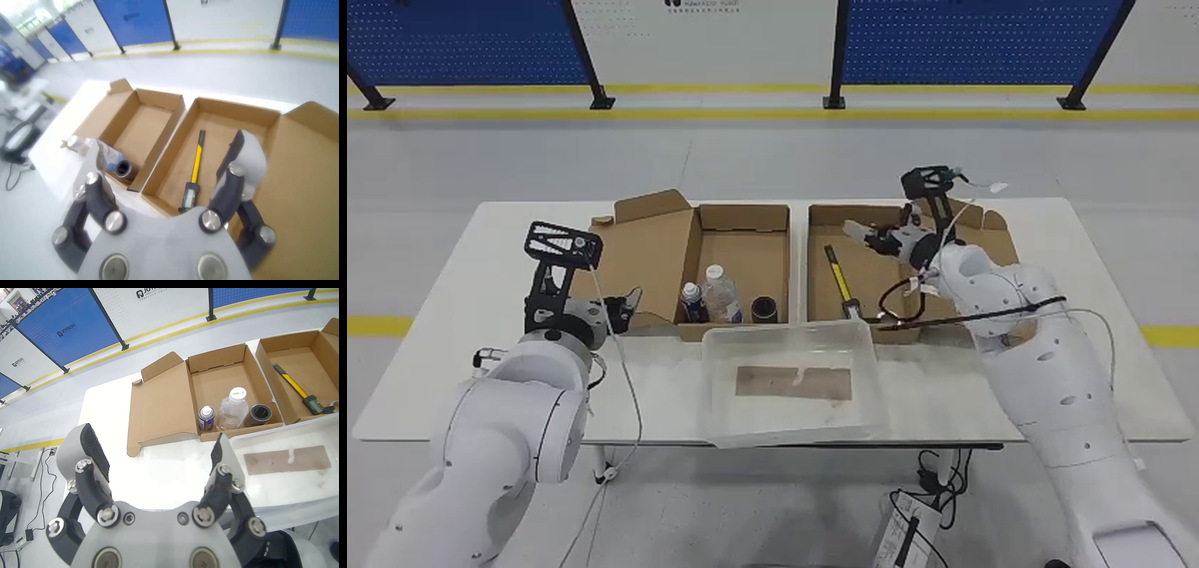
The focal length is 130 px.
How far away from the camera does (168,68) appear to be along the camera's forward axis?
2.04 meters

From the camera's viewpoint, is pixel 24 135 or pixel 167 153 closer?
pixel 167 153

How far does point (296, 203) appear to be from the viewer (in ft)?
0.68

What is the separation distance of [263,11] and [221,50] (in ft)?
2.08

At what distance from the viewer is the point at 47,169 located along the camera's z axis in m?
0.57

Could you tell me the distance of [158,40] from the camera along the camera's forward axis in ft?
7.76

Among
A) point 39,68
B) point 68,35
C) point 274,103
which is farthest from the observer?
point 39,68

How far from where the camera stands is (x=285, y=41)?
147.3 cm

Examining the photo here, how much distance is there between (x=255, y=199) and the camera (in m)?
0.22

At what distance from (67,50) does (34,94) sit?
3.19 m

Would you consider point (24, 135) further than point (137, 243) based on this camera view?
Yes

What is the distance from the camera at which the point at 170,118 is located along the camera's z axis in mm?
384

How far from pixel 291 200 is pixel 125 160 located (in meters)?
0.37

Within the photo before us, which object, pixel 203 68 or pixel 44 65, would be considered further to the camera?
pixel 44 65

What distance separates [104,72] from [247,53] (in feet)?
8.76

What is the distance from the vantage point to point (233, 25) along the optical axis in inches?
64.46

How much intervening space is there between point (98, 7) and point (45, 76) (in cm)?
358.1

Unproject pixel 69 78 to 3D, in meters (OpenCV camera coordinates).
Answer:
(-2.417, -1.451, 3.172)

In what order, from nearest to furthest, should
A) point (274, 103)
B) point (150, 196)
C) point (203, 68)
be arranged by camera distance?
point (150, 196)
point (274, 103)
point (203, 68)

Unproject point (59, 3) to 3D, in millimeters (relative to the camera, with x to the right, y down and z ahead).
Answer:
(-2452, -3111, 2612)

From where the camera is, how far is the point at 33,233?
1266 mm

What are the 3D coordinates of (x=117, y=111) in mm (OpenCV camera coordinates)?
(-182, -93, 487)

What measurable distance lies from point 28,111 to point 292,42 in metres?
5.16
